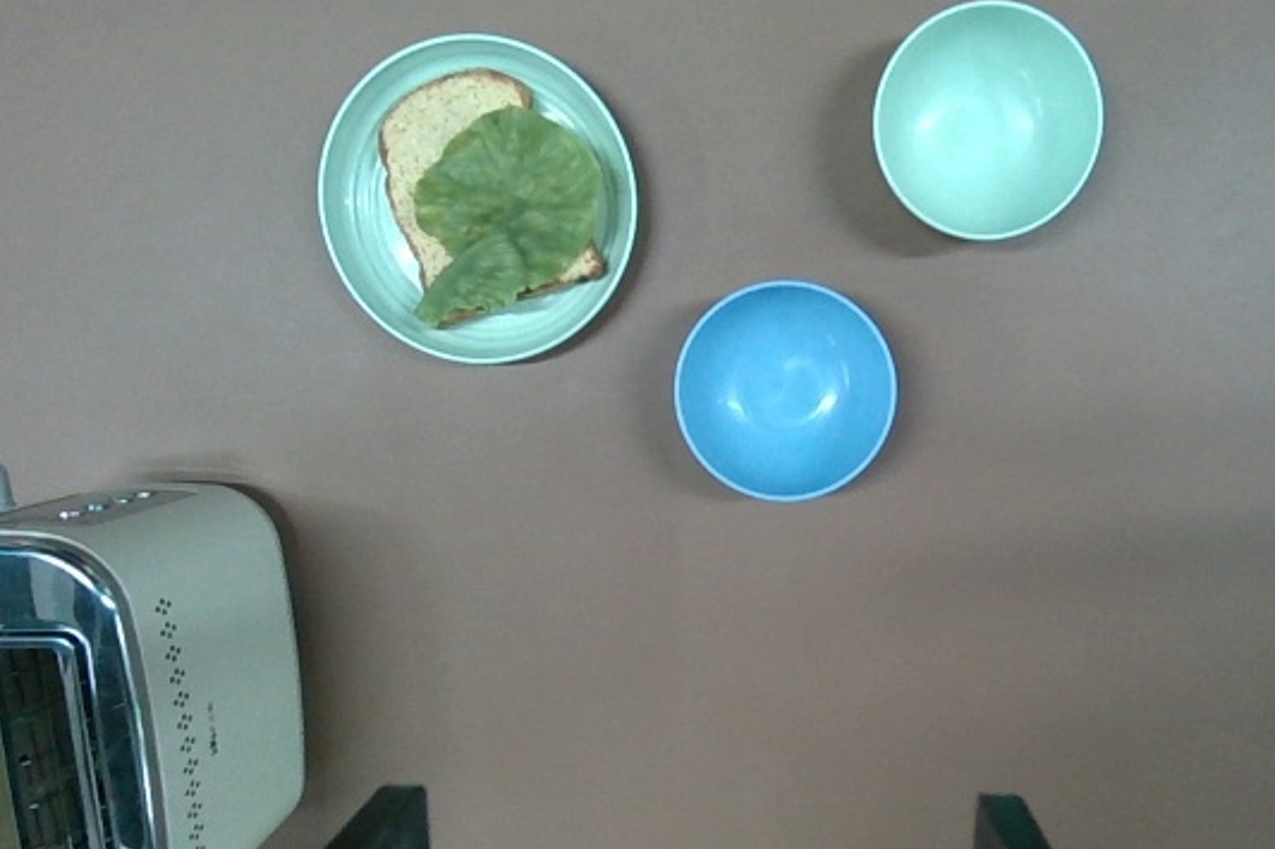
Query: Tell me how far into the scene the bowl at pixel (989,101) sits, measured from the camera. Give it in centimetres.
Result: ~58 centimeters
Query: For a two-finger grasp, how wide is the bowl at pixel (989,101)? Give it in centimetres.
Result: ~13 centimeters
